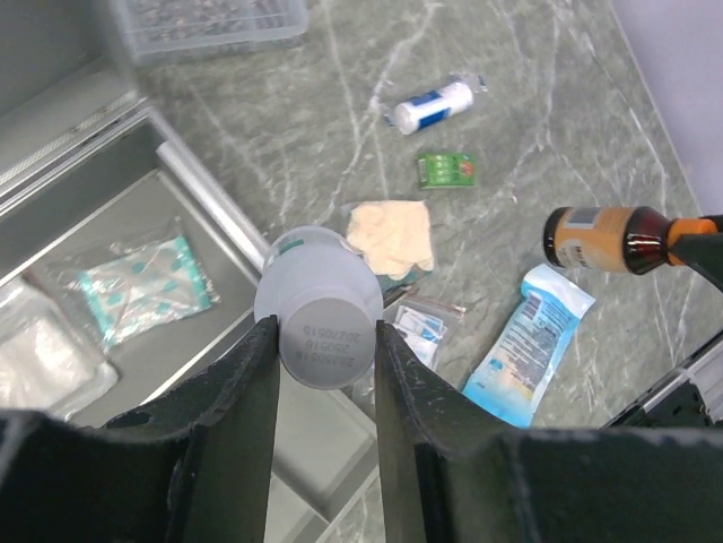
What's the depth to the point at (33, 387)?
About 358 millimetres.
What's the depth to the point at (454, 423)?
About 74 millimetres.
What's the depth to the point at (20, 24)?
About 239 millimetres.
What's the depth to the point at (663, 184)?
About 629 millimetres.
